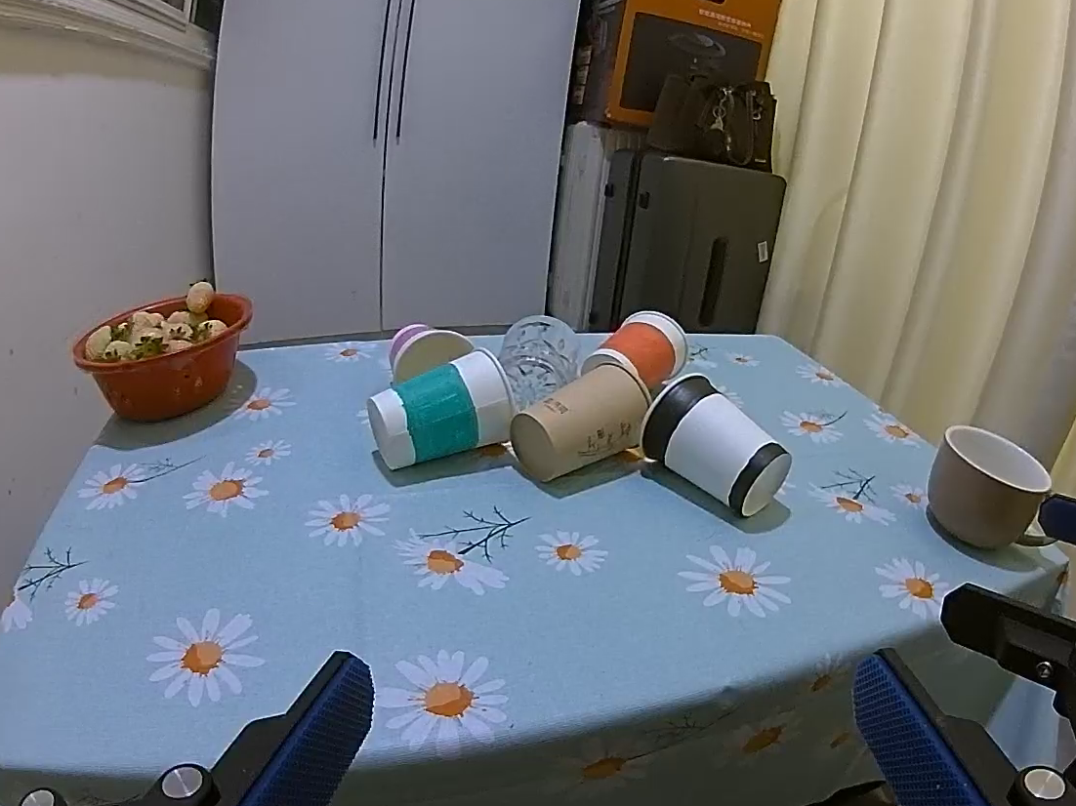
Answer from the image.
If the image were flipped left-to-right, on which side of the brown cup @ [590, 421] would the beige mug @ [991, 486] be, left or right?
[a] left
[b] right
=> a
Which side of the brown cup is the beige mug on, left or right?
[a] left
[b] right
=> b
